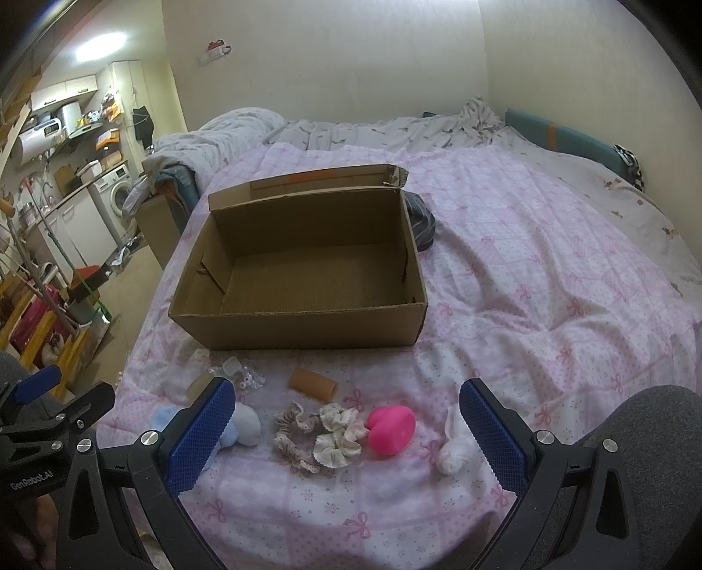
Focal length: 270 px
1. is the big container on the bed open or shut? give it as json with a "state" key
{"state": "open"}
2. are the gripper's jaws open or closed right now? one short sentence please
the gripper is open.
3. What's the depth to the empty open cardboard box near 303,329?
273 millimetres
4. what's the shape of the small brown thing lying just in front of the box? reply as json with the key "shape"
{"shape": "cylinder"}
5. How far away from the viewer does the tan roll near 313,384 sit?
273 millimetres
